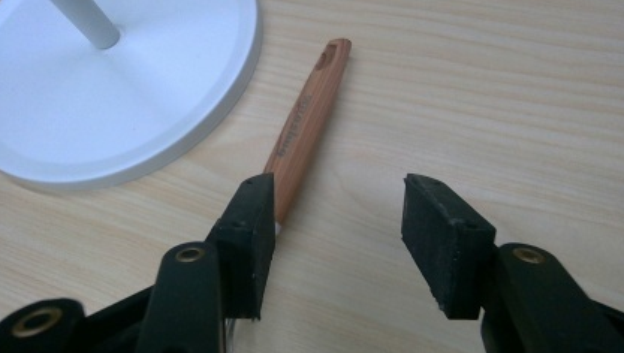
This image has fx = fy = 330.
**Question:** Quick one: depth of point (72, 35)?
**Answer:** 228 millimeters.

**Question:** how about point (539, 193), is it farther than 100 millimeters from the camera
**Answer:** Yes.

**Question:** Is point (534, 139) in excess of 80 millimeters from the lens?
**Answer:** Yes.

